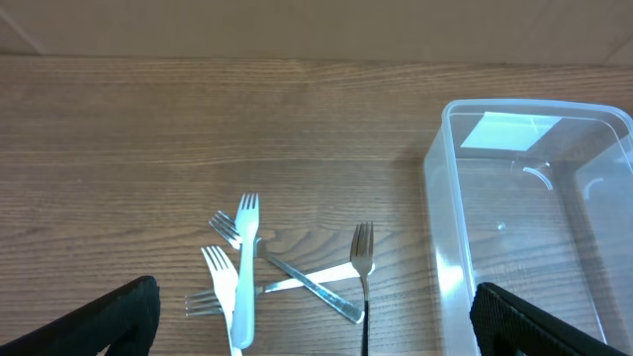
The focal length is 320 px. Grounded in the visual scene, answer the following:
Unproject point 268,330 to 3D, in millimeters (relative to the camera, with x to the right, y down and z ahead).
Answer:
(-49, 150, 317)

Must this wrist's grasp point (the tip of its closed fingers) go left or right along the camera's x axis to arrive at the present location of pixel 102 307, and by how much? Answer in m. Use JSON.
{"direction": "left", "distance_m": 0.048}

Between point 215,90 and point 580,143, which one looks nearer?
point 580,143

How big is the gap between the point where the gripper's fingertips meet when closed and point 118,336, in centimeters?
5.1

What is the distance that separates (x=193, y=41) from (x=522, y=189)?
469 mm

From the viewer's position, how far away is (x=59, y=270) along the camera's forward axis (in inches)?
13.27

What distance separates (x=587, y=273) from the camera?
346 millimetres

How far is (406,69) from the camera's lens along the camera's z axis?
466mm

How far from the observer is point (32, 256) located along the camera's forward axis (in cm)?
34.3

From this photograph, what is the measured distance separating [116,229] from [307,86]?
0.970 ft

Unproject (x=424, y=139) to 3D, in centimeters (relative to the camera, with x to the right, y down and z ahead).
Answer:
(13.9, -5.1, 41.5)

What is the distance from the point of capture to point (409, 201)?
37.8 centimetres

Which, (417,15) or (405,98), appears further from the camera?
(405,98)

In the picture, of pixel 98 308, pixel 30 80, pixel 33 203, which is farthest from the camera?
pixel 30 80

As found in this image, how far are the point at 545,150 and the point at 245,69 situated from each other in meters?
0.403

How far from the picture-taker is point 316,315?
1.062 ft

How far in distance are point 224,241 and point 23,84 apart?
14.79 inches

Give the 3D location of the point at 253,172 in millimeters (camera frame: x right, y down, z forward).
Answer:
(-78, -8, 390)

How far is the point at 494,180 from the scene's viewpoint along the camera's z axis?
0.391 m

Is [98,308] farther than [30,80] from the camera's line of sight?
No

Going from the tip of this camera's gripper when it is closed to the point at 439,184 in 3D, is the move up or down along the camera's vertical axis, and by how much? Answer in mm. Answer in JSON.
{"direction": "up", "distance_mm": 28}

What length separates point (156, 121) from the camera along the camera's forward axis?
419 mm

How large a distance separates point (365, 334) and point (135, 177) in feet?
1.036

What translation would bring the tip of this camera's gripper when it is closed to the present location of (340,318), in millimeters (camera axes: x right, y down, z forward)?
(24, 107, 228)

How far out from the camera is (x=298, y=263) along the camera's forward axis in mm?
345

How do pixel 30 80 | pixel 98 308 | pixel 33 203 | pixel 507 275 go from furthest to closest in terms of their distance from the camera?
pixel 30 80 > pixel 33 203 > pixel 507 275 > pixel 98 308

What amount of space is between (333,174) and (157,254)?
0.710 ft
